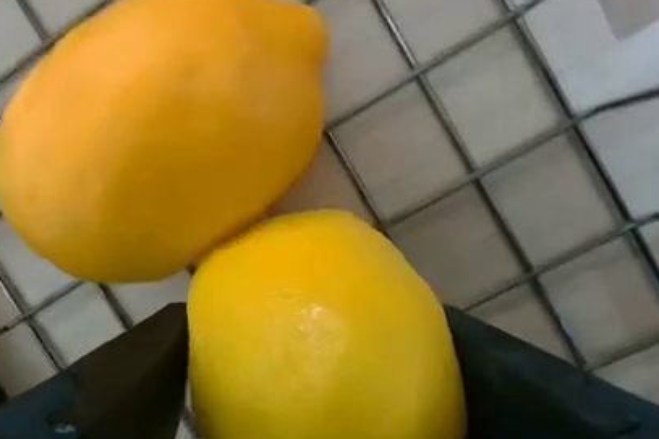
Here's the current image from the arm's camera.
Q: What is the Euclidean distance from the gripper fingertips to the lemon at pixel column 323, row 368? Tell me briefly.
A: Approximately 33 millimetres.
